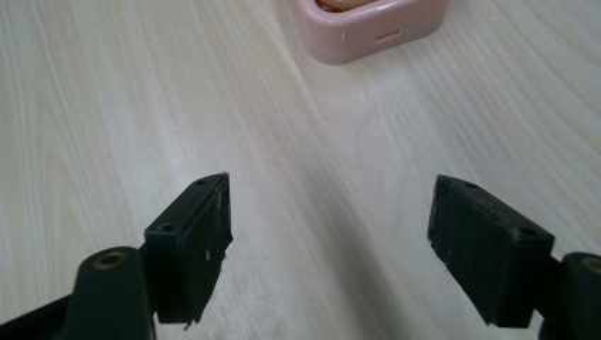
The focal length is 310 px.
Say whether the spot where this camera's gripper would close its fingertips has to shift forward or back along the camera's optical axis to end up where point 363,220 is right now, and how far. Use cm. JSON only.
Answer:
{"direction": "forward", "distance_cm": 4.7}

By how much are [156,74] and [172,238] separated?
0.545ft

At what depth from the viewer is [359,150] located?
0.553 ft

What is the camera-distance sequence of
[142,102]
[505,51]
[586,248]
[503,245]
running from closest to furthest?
1. [503,245]
2. [586,248]
3. [505,51]
4. [142,102]

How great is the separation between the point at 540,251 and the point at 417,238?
3.67 inches

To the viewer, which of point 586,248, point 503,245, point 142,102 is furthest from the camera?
point 142,102

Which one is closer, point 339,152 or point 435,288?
point 435,288

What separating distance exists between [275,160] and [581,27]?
7.30 inches

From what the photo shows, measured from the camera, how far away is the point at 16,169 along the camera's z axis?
191mm

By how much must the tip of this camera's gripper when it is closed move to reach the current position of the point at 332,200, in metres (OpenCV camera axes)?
(0.008, 0.010, 0.051)

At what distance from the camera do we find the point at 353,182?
165mm

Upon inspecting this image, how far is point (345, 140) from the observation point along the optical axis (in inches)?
6.73

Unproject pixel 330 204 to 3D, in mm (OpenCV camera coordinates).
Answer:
(16, 19, 163)

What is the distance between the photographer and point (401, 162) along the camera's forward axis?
0.538ft

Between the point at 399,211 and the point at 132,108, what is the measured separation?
0.561 ft

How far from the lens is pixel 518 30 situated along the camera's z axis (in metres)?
0.17

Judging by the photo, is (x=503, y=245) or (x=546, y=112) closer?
(x=503, y=245)

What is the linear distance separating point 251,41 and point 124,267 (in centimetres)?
16.7

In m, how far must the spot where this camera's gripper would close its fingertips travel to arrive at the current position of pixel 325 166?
0.06

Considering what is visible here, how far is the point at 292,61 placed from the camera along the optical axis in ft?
0.61

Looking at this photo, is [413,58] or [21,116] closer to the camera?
[413,58]

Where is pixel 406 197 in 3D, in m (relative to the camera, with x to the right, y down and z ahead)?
(0.055, 0.014, 0.160)

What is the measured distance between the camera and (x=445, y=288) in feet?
0.48

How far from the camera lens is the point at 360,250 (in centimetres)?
15.6

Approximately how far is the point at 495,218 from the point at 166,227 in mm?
73

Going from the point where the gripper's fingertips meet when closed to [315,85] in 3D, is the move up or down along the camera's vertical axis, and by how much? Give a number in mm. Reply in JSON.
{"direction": "up", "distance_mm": 56}

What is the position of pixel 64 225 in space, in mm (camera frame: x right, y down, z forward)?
(-137, 33, 178)
